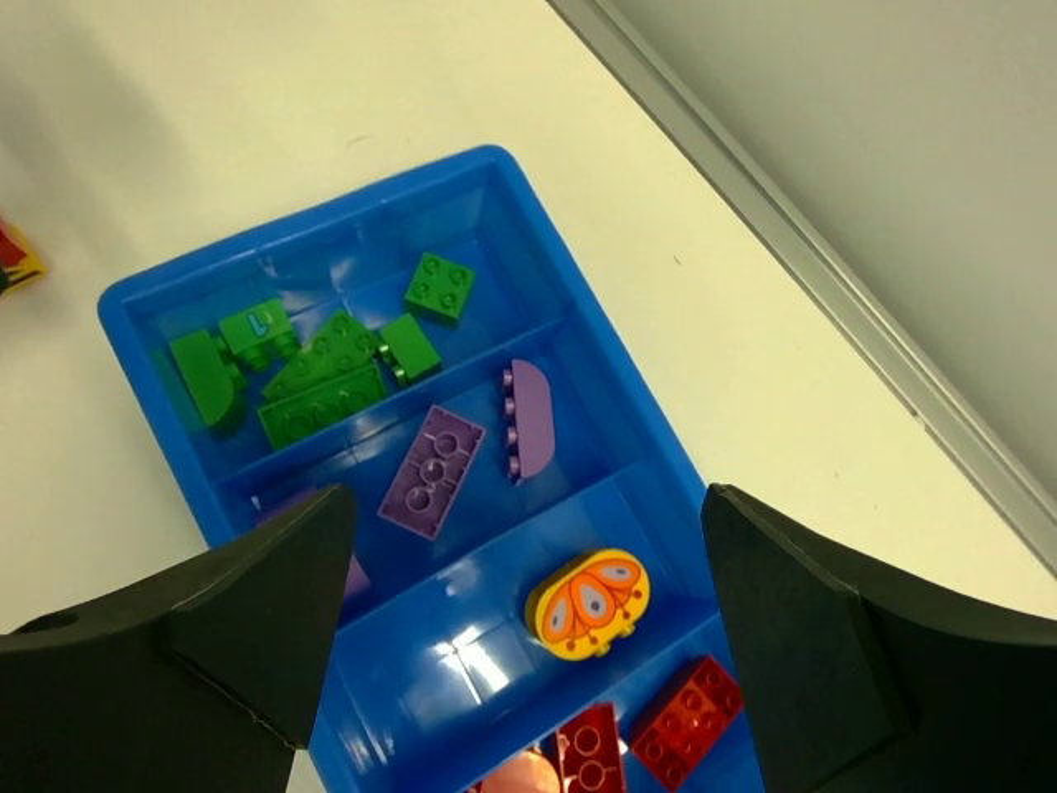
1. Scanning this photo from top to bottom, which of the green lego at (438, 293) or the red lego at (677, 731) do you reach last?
the red lego
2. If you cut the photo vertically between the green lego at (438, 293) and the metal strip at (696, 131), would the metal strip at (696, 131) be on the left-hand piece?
no
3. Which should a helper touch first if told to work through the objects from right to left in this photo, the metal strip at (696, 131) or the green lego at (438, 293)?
the metal strip
